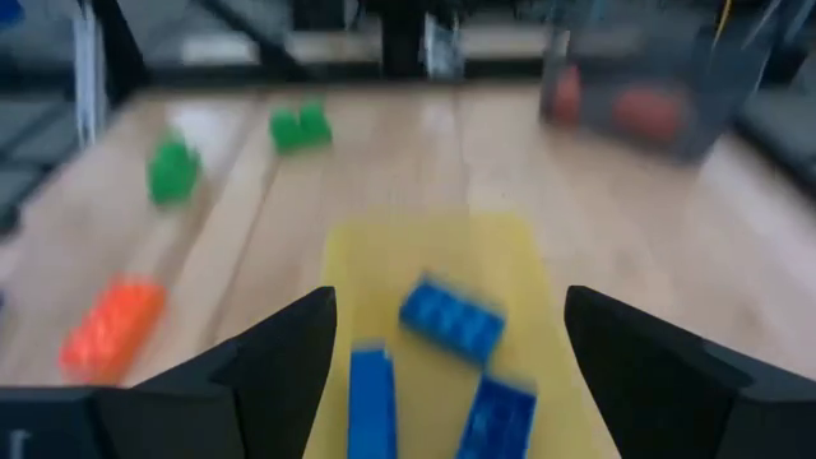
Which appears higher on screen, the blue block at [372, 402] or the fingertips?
The fingertips

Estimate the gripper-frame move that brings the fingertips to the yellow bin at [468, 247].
Right by 3.4cm, down by 6.8cm and forward by 19.9cm

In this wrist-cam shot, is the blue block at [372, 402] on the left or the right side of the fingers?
Left

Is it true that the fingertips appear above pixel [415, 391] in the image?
Yes

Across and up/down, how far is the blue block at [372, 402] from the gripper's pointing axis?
Left by 2.9cm and down by 9.8cm

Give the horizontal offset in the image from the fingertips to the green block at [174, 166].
Left by 22.3cm

